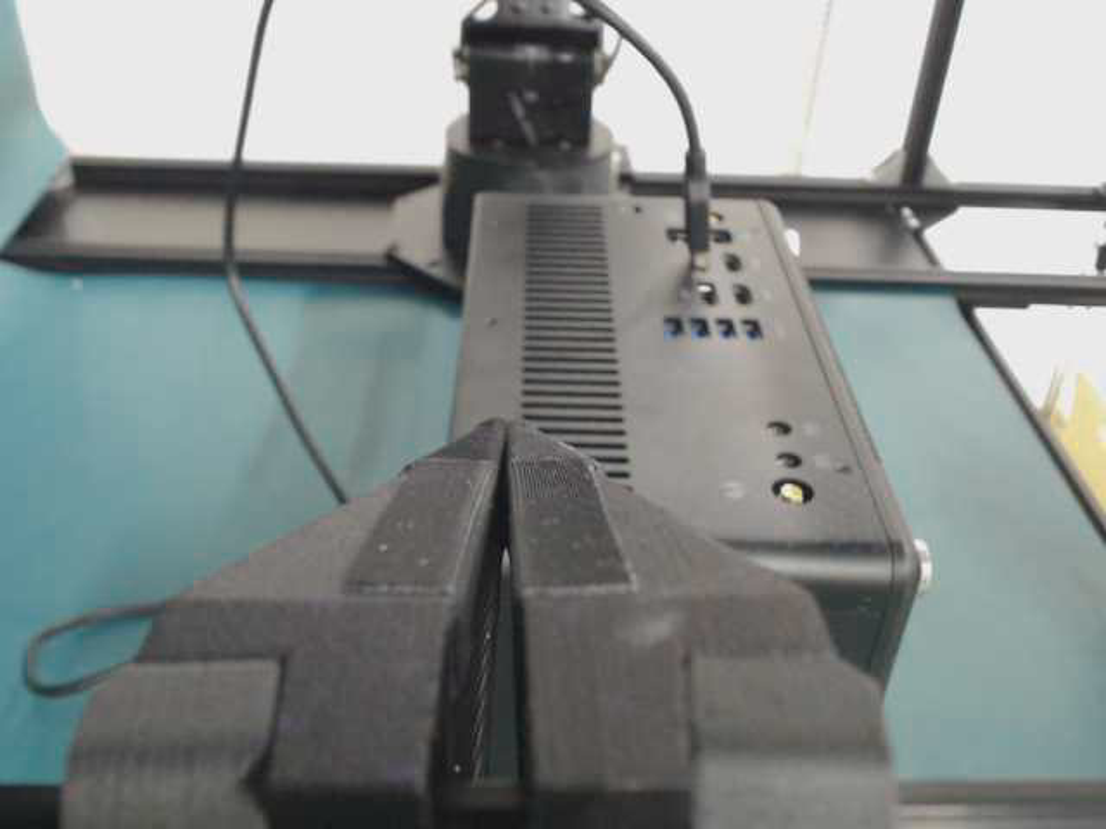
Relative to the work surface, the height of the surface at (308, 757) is 30 centimetres.
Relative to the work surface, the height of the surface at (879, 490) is 18 centimetres.
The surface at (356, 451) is 0 centimetres above the work surface.
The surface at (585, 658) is 30 centimetres above the work surface.
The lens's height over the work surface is 35 centimetres.
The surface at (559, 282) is 17 centimetres above the work surface.
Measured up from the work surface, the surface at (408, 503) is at 29 centimetres.
